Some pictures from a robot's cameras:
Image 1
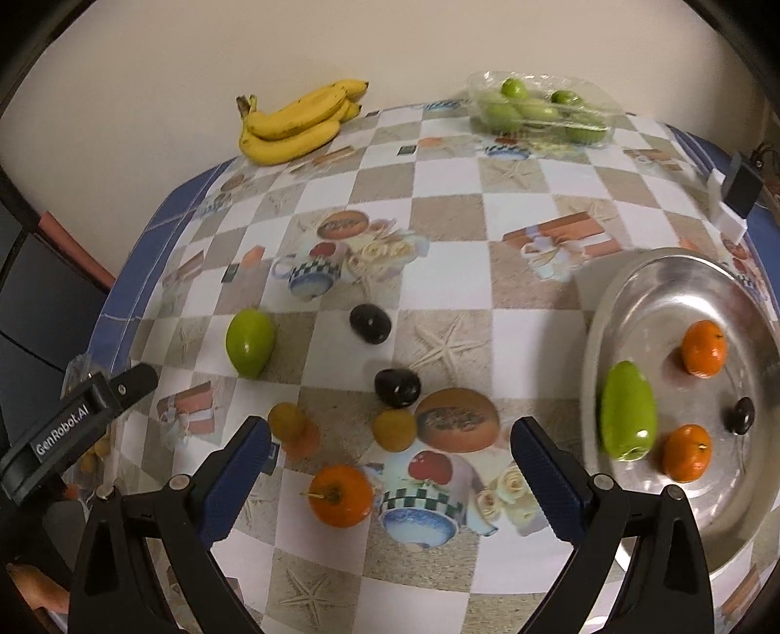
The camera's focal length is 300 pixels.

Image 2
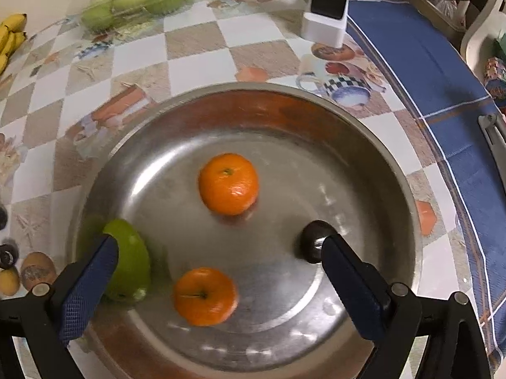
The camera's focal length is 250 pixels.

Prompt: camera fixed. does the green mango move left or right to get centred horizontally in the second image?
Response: right

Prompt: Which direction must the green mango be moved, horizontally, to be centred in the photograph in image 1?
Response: left

